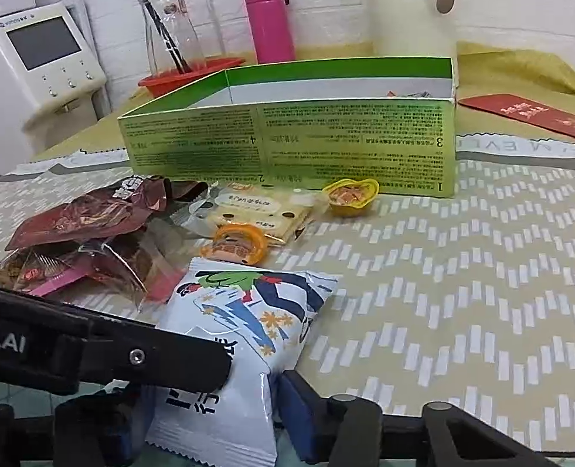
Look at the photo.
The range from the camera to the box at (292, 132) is 310 millimeters.
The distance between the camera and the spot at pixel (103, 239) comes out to 223 millimeters.
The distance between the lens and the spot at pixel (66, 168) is 508 millimeters.
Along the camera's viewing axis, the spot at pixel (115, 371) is 96 millimeters out.
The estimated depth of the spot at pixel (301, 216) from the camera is 277 millimeters.
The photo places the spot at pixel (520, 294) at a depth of 197 millimeters.
